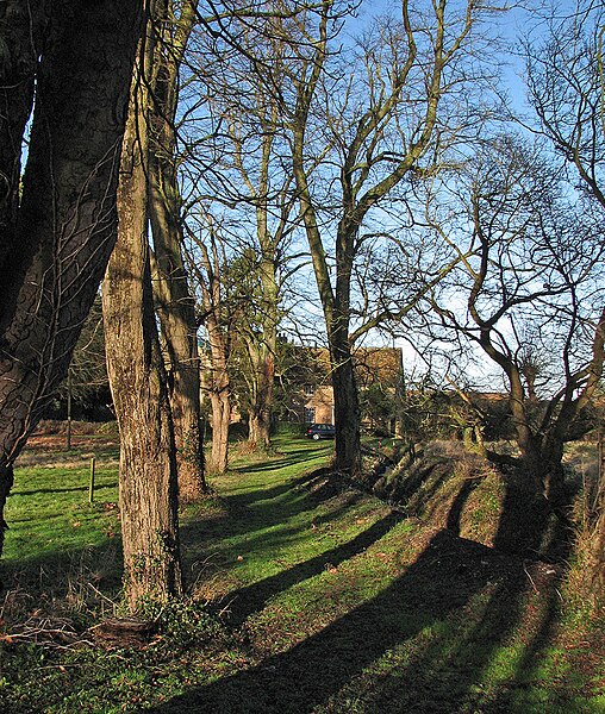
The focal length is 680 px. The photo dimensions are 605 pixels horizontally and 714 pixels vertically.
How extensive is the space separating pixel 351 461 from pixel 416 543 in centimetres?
796

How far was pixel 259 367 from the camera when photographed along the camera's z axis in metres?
27.0

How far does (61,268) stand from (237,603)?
18.4ft

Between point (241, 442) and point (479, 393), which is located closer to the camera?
point (479, 393)

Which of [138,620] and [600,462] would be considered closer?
[138,620]

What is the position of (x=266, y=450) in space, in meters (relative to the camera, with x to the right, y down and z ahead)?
(-1.48, 3.80, 27.62)

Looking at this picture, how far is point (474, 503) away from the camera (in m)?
13.8

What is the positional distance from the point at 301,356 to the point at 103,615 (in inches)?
552

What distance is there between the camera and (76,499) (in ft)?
49.2

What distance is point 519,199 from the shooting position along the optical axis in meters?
13.3

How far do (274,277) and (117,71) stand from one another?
47.0 ft

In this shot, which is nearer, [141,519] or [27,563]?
[141,519]

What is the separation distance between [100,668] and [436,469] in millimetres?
12985

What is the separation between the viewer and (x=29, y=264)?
117 inches

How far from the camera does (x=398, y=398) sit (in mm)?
16031

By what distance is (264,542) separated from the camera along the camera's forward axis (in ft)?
36.5

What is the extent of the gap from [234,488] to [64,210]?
14951mm

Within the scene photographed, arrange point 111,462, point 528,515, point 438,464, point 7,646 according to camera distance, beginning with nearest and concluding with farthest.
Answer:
1. point 7,646
2. point 528,515
3. point 438,464
4. point 111,462

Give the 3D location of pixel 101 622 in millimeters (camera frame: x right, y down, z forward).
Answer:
(-1784, 2367, 6035)

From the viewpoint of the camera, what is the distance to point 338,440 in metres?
18.3

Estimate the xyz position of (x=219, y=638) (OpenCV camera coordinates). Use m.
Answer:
(-0.77, 2.64, 6.36)

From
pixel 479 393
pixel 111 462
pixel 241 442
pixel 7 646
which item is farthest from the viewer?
pixel 241 442

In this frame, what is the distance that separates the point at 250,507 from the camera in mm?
14422
